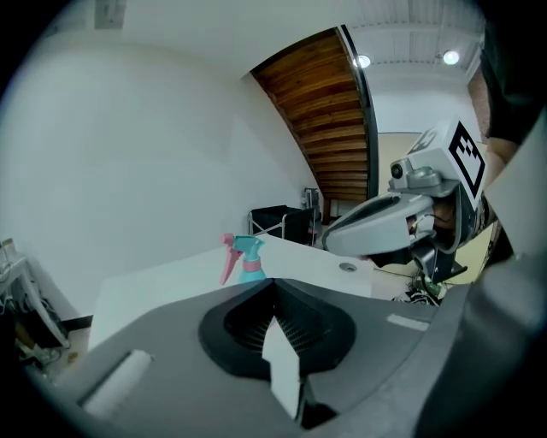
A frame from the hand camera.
(1) Please tell me the depth of the spot at 297,125 as seen from the camera. Measure in meters. Just the number.
Solution: 1.92
(2) camera to the bottle at 252,264 distance pls
Measure in meters. Just the number.
Solution: 0.19
(3) Could you estimate how far the spot at 308,277 is from the camera? Measure in meters. Just the number.
Solution: 0.37
(4) How far is the spot at 287,117 from where the picture was taken? Measure in meters. Just the number.
Solution: 1.80
(5) What's the range from the camera to the spot at 255,130? Measure in meters. Just the number.
Solution: 1.43
(6) Which has more distance from the camera: the spot at 160,281 or the spot at 280,154?
Solution: spot at 280,154
